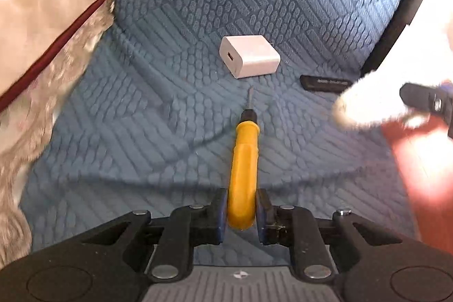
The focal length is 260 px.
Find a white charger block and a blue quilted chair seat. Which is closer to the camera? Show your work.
White charger block: pixel (249, 56), depth: about 27.0 cm
Blue quilted chair seat: pixel (160, 132), depth: about 21.3 cm
Depths: 21.3 < 27.0
Closer: blue quilted chair seat
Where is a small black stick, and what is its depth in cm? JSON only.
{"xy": [325, 83], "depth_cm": 31.1}
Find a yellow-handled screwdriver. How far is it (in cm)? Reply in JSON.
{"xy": [243, 166], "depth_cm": 16.5}
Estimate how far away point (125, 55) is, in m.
0.25
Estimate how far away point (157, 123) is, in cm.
21.7
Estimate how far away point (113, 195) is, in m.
0.17
